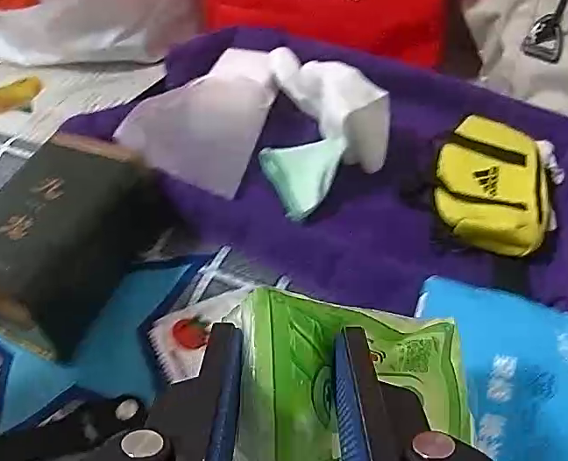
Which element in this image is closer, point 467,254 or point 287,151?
point 467,254

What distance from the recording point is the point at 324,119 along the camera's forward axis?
0.331 metres

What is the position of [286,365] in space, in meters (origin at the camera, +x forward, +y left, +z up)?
(0.111, 0.000, -0.028)

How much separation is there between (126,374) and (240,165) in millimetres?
162

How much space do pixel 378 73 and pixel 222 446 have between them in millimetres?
397

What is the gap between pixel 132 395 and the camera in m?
0.265

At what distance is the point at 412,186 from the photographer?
36.0 cm

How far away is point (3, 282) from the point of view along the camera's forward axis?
245 mm

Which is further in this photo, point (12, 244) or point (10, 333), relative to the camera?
point (10, 333)

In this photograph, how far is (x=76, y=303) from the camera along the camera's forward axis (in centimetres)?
27.9

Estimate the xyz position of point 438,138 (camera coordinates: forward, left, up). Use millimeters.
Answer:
(355, -106, 62)

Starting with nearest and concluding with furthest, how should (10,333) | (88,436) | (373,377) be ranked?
1. (373,377)
2. (88,436)
3. (10,333)

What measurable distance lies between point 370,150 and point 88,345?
0.694 ft

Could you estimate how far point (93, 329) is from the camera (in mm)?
298

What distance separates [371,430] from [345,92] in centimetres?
27.0

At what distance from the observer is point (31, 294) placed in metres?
0.245

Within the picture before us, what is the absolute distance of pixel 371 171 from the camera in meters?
0.352

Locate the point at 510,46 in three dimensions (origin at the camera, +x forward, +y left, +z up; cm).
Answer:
(38.9, -18.3, 14.6)

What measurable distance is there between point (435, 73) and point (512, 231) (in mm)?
178

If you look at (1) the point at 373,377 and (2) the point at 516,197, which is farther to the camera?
(2) the point at 516,197

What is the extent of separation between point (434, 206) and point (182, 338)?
0.166 meters

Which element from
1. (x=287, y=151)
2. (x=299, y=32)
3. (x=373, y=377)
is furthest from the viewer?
(x=299, y=32)

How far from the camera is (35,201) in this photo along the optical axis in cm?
28.3
